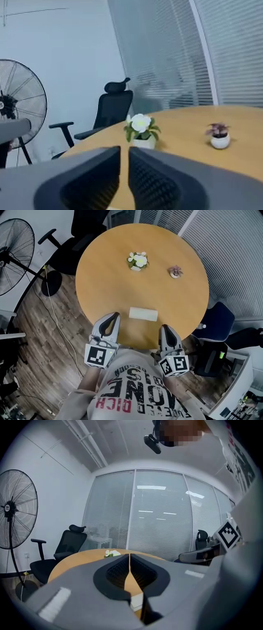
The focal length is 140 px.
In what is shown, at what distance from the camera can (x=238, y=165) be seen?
1.033 feet

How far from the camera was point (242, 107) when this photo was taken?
633 mm

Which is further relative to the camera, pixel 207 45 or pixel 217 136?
pixel 207 45

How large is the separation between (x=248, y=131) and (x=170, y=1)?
3.139ft

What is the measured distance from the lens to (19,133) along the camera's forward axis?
0.167 meters

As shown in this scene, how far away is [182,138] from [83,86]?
1375mm

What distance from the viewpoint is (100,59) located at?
1.671 meters

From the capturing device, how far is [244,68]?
1.969 ft

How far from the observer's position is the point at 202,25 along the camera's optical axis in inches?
27.22

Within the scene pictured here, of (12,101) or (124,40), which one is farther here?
(124,40)

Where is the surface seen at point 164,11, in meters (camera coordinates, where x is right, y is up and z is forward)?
(0.264, 0.713, 0.892)

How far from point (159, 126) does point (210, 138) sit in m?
0.277

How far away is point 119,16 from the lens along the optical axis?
1.396 m

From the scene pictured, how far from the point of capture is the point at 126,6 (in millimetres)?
1230

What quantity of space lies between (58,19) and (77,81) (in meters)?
0.858

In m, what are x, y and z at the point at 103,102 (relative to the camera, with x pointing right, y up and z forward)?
(-0.322, 0.026, 1.551)

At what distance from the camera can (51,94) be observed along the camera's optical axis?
1479 mm

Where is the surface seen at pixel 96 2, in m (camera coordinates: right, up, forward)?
(-0.508, 1.457, 1.594)

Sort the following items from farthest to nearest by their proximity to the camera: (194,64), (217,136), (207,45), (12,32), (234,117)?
(12,32) > (194,64) > (207,45) > (234,117) > (217,136)

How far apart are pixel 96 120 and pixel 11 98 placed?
867 mm

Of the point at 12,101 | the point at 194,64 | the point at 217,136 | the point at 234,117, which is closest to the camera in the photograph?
the point at 217,136

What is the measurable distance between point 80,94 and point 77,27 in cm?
89.2

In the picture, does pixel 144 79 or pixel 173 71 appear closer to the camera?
pixel 173 71
